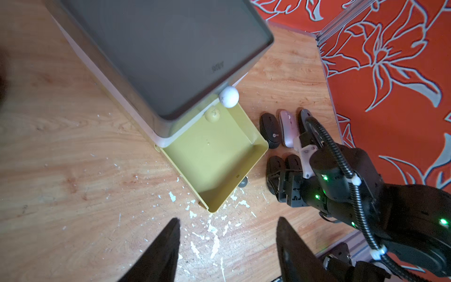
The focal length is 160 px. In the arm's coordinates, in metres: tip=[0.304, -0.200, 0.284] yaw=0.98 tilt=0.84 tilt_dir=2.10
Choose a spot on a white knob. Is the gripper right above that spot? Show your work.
White knob: pixel (228, 96)
Spot straight below the gripper: (172, 195)
Gap right in the image ≈ 0.038 m
Gap up in the image ≈ 0.127 m
Image right, in the arm's axes = (cos(yaw), sin(yaw)) = (cos(0.98), sin(0.98)) = (0.557, 0.830)
Image up, in the arm's axes = (-sin(yaw), cos(yaw)) = (-0.830, 0.557)
Move = gap right × image right + gap up × image up = 0.038 × (0.557, 0.830) + 0.127 × (-0.830, 0.557) = (-0.084, 0.102) m
Target = tip + move = (0.304, -0.200) + (-0.084, 0.102) = (0.220, -0.098) m
Length of the move = √((-0.084)² + 0.102²) = 0.132 m
Lined up (within 0.02 m)? 0.132 ≥ 0.02, so no
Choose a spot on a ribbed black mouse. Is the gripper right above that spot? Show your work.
Ribbed black mouse: pixel (270, 130)
Spot straight below the gripper: (172, 195)
Gap right in the image ≈ 0.251 m
Gap up in the image ≈ 0.157 m
Image right, in the arm's axes = (cos(yaw), sin(yaw)) = (cos(0.98), sin(0.98)) = (0.557, 0.830)
Image up, in the arm's axes = (-sin(yaw), cos(yaw)) = (-0.830, 0.557)
Move = gap right × image right + gap up × image up = 0.251 × (0.557, 0.830) + 0.157 × (-0.830, 0.557) = (0.009, 0.296) m
Target = tip + move = (0.304, -0.200) + (0.009, 0.296) = (0.313, 0.096) m
Length of the move = √(0.009² + 0.296²) = 0.296 m
Lined up (within 0.02 m)? 0.296 ≥ 0.02, so no
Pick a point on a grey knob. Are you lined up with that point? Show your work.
Grey knob: pixel (243, 181)
Spot straight below the gripper: (172, 195)
Gap right in the image ≈ 0.151 m
Gap up in the image ≈ 0.026 m
Image right, in the arm's axes = (cos(yaw), sin(yaw)) = (cos(0.98), sin(0.98)) = (0.557, 0.830)
Image up, in the arm's axes = (-sin(yaw), cos(yaw)) = (-0.830, 0.557)
Move = gap right × image right + gap up × image up = 0.151 × (0.557, 0.830) + 0.026 × (-0.830, 0.557) = (0.063, 0.140) m
Target = tip + move = (0.304, -0.200) + (0.063, 0.140) = (0.367, -0.060) m
Length of the move = √(0.063² + 0.140²) = 0.154 m
Lined up (within 0.02 m)? 0.154 ≥ 0.02, so no
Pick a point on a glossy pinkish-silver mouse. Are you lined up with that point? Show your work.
Glossy pinkish-silver mouse: pixel (289, 128)
Spot straight below the gripper: (172, 195)
Gap right in the image ≈ 0.324 m
Gap up in the image ≈ 0.174 m
Image right, in the arm's axes = (cos(yaw), sin(yaw)) = (cos(0.98), sin(0.98)) = (0.557, 0.830)
Image up, in the arm's axes = (-sin(yaw), cos(yaw)) = (-0.830, 0.557)
Move = gap right × image right + gap up × image up = 0.324 × (0.557, 0.830) + 0.174 × (-0.830, 0.557) = (0.036, 0.366) m
Target = tip + move = (0.304, -0.200) + (0.036, 0.366) = (0.340, 0.166) m
Length of the move = √(0.036² + 0.366²) = 0.368 m
Lined up (within 0.02 m)? 0.368 ≥ 0.02, so no
